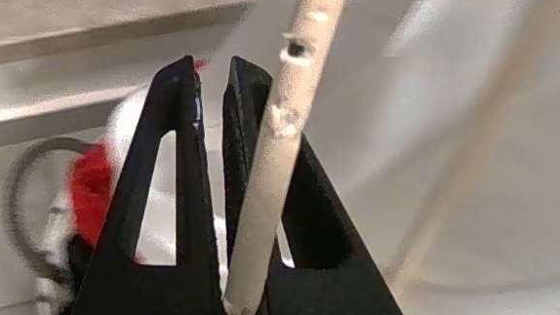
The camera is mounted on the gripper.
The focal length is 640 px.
depth from camera for the red cloth at [91, 183]
Roughly is fine.
58 cm.
I want the one farther from the camera, the surface at [125, 33] or the surface at [100, 89].
The surface at [100, 89].
What distance is the surface at [138, 10] from the camera at? Roughly is fine.
74 cm.
